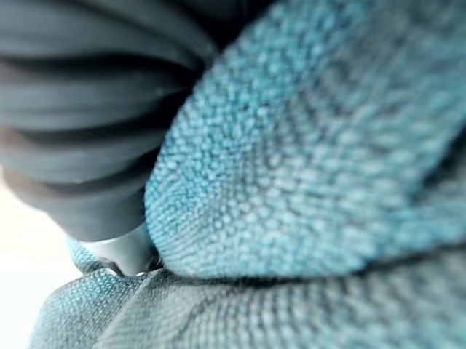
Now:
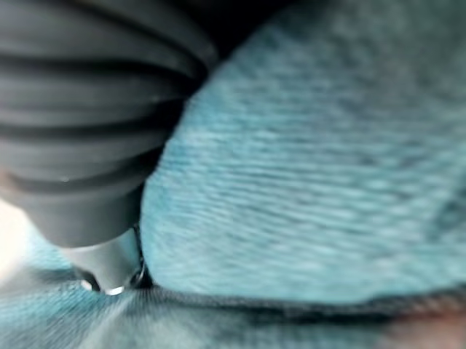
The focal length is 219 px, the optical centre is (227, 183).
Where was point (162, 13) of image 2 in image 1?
on the gripper
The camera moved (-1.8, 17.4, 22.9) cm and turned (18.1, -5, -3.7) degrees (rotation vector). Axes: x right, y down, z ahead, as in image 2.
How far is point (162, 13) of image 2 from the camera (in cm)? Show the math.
Same point in image 1: it moves with the camera, so can't triangulate
Estimated depth ≈ 4.0 cm
